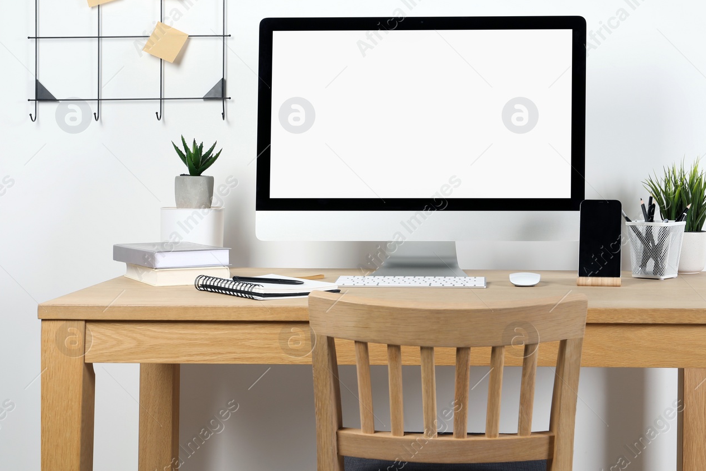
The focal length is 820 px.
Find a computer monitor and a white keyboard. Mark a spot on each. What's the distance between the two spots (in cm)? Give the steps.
Computer monitor: pixel (420, 132), depth ≈ 163.0 cm
White keyboard: pixel (408, 281), depth ≈ 154.3 cm
Gap across the image ≈ 29.3 cm
Depth gap = 163.0 − 154.3 = 8.7 cm
Straight-line distance = √(gap across the image² + depth gap²) = √(29.3² + 8.7²) = 30.6 cm
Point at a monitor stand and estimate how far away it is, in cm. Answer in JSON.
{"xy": [422, 260], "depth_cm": 168.2}
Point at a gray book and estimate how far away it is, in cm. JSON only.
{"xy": [171, 255], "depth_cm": 154.2}
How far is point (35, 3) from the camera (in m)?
1.95
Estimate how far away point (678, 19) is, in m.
1.90
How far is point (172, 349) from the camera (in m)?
1.36
